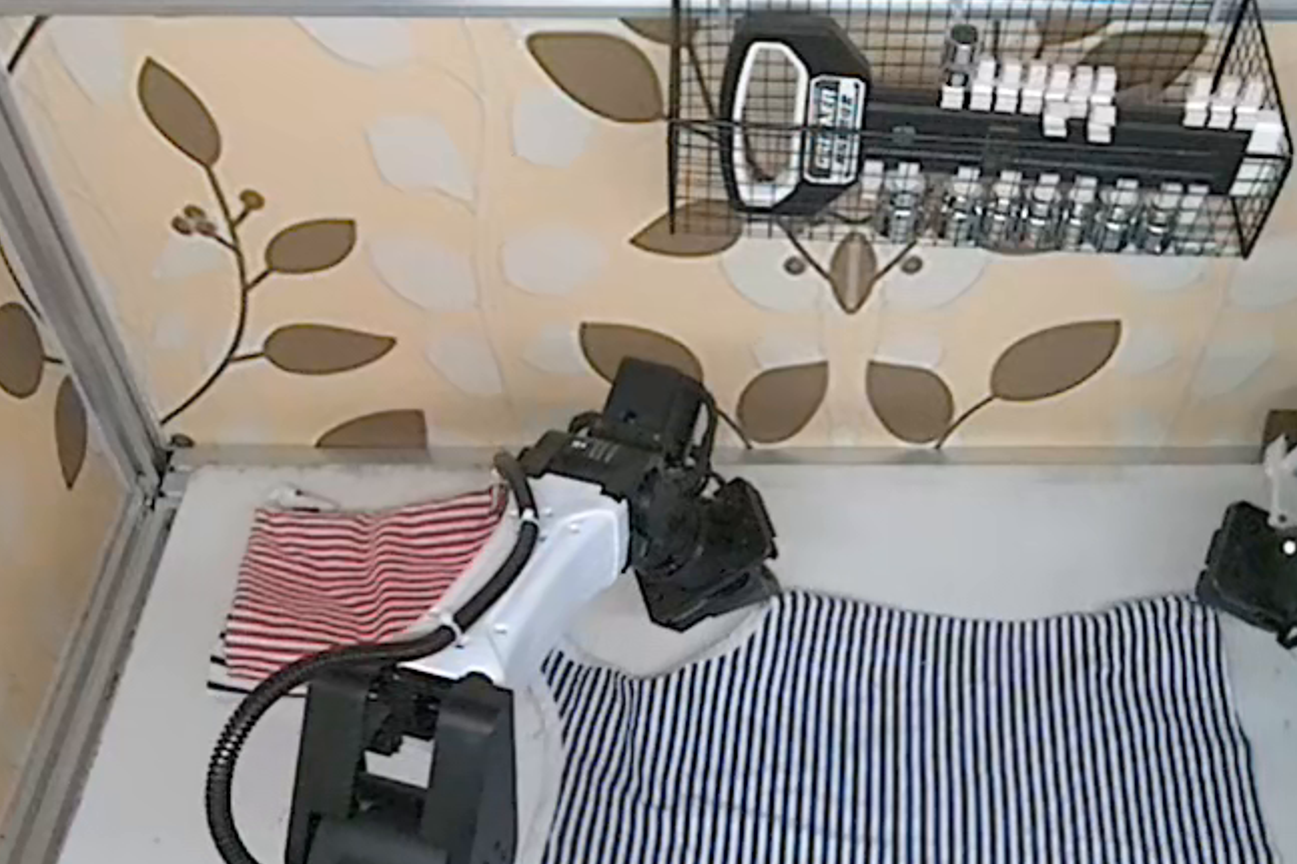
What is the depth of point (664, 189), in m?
0.860
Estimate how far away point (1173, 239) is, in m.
0.903
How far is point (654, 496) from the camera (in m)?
0.843
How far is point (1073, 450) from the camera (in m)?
1.259
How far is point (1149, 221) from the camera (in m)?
0.893
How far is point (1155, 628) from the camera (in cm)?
108.0
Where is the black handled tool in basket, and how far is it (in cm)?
(806, 129), 85.3 cm
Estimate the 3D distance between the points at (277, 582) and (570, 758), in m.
0.250
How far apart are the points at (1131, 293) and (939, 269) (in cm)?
15.0
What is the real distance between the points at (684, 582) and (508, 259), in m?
0.319
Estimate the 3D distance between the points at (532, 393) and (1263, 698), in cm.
61.7
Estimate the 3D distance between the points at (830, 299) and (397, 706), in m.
0.584
